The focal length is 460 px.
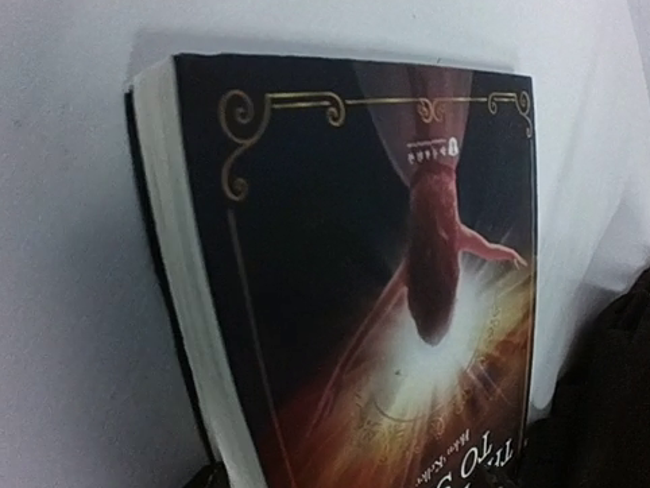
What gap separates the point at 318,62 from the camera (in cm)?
8.7

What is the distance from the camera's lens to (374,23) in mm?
112

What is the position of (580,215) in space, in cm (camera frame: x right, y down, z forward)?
(14.4, -1.7, 23.1)

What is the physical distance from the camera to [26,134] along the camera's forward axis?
0.064 meters

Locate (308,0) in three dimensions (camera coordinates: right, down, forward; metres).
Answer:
(-0.005, -0.057, 0.097)

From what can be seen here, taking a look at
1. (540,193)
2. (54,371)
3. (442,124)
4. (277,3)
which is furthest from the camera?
(540,193)

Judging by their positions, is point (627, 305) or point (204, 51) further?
point (627, 305)

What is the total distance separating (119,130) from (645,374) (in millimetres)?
270

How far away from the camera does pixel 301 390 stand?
91mm

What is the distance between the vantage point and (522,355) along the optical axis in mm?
174

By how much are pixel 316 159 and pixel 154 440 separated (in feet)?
0.217

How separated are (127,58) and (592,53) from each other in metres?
0.267

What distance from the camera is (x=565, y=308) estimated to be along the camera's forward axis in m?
0.231

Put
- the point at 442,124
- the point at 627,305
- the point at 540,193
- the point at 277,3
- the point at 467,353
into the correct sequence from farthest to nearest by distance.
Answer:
the point at 627,305, the point at 540,193, the point at 467,353, the point at 442,124, the point at 277,3

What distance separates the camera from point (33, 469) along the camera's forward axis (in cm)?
6.8

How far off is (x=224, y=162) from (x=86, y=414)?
54 millimetres

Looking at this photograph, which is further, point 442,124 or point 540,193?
point 540,193

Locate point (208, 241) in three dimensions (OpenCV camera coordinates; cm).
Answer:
(-1.9, 0.0, 7.4)

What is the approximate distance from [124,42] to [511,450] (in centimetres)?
21.4

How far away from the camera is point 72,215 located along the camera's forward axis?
7.1 centimetres

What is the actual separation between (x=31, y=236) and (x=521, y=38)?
0.185 metres

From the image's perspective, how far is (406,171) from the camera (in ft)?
0.353

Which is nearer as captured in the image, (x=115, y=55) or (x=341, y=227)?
(x=115, y=55)
